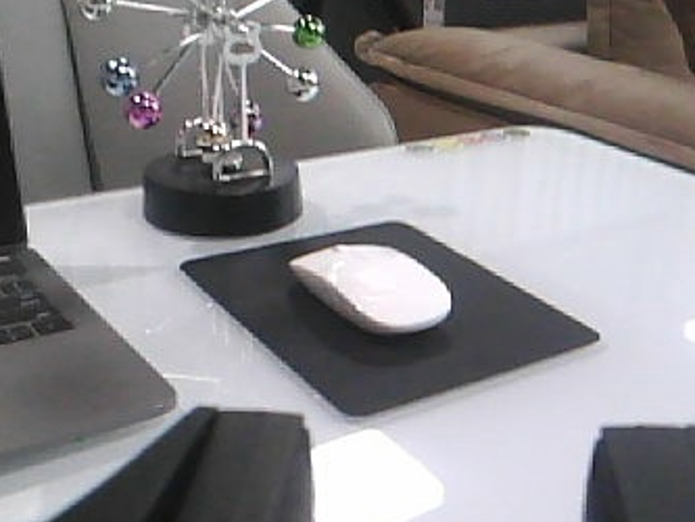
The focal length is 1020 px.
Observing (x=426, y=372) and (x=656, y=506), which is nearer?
(x=656, y=506)

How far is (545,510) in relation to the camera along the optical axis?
41.4cm

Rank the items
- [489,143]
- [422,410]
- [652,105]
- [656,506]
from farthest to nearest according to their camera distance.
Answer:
[652,105], [489,143], [422,410], [656,506]

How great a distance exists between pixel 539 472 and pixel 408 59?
1.291 m

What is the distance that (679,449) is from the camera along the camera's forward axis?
0.337ft

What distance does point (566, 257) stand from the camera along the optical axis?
65.6 centimetres

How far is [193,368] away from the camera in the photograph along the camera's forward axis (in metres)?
0.519

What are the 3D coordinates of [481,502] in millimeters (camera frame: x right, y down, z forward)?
(55, 99, 419)

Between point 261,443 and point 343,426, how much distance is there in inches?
14.43

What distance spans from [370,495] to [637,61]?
1.370m

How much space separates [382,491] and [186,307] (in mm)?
197

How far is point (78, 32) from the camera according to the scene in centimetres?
90.2

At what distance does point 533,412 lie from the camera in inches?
18.99

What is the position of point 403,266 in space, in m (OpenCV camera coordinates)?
(0.032, 0.003, 0.577)

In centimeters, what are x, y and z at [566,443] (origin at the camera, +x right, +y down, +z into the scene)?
(9.9, 8.3, 45.9)

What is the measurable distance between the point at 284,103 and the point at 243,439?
2.670 feet

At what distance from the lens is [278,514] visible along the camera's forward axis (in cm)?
9.8

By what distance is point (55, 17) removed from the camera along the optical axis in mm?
899

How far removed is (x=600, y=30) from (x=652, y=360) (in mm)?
1280

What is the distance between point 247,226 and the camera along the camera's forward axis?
67.5cm

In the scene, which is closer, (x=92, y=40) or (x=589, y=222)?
(x=589, y=222)

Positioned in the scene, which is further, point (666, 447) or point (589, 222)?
point (589, 222)

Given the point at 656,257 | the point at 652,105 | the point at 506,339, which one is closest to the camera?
the point at 506,339
